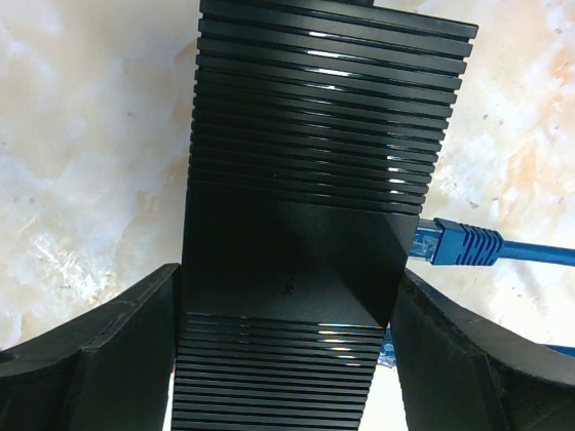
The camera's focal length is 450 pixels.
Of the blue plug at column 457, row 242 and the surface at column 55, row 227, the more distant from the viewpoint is the surface at column 55, row 227.
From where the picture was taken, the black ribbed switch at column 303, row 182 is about 116 mm away.
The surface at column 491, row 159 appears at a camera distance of 204 mm.
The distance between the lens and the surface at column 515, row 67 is 196 mm.
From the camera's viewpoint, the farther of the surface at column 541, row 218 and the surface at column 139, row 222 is the surface at column 541, row 218.
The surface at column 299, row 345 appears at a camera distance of 137 mm.
